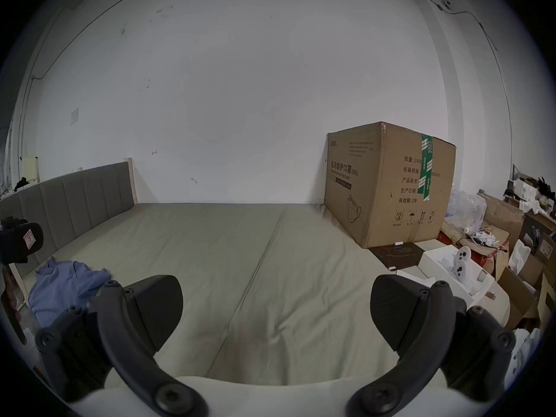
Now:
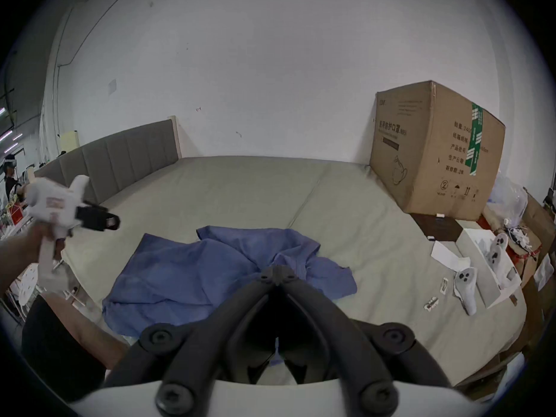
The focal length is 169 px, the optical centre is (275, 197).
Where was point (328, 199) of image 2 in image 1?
[287, 247]
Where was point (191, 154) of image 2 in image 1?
[147, 200]
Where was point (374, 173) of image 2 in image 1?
[329, 212]
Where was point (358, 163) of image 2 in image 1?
[313, 203]
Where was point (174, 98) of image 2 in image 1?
[131, 138]
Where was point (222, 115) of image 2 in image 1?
[178, 160]
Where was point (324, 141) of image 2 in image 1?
[279, 185]
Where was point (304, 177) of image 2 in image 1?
[261, 225]
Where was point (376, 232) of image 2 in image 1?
[338, 274]
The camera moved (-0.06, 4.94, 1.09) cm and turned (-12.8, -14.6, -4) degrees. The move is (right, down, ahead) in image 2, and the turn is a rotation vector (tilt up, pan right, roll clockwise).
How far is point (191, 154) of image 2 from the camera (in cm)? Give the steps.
Match in image 1: (147, 200)
Lens distortion: too large to triangulate
Depth ≈ 131.7 cm
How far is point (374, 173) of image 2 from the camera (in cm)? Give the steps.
Match in image 1: (329, 212)
Lens distortion: too large to triangulate
Depth ≈ 88.0 cm
